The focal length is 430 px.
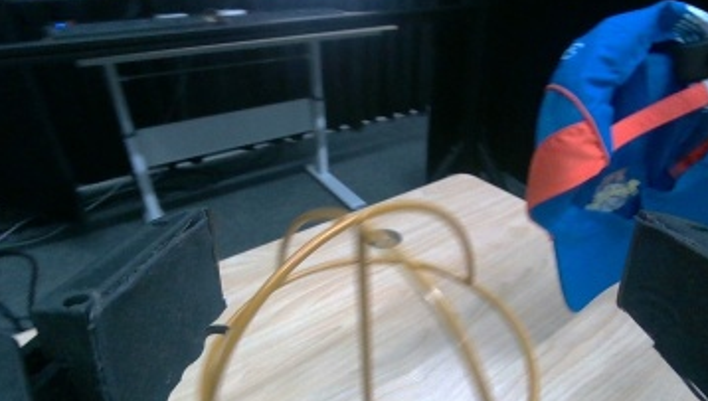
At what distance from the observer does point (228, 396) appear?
397 millimetres

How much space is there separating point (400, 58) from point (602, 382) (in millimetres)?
2439

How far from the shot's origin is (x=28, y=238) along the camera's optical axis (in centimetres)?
171.8

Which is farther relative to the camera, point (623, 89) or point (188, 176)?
point (188, 176)

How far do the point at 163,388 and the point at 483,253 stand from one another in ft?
1.783

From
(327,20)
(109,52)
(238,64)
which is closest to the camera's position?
(109,52)

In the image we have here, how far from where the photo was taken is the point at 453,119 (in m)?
1.641

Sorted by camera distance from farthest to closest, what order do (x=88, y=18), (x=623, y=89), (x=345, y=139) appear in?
(x=345, y=139) → (x=88, y=18) → (x=623, y=89)

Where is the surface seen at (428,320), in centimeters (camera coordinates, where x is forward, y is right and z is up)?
(46.9, 8.3, -13.4)

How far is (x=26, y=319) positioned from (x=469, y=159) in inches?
62.23

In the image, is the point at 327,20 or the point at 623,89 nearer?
the point at 623,89

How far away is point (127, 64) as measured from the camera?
164.4 centimetres

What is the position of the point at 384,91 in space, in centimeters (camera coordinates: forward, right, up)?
(265.6, 19.4, 66.9)

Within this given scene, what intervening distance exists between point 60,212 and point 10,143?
26.7 cm

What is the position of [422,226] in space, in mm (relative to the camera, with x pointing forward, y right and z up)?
(635, 103, -38)

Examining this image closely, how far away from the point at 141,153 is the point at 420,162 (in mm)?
1278

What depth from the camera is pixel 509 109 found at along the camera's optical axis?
1631mm

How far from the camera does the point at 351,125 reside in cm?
263.2

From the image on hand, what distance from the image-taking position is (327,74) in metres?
2.395

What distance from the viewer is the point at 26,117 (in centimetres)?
137.9

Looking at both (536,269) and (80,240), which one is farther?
(80,240)

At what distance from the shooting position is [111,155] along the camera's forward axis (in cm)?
181.3

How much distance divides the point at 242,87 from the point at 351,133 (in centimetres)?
76.4
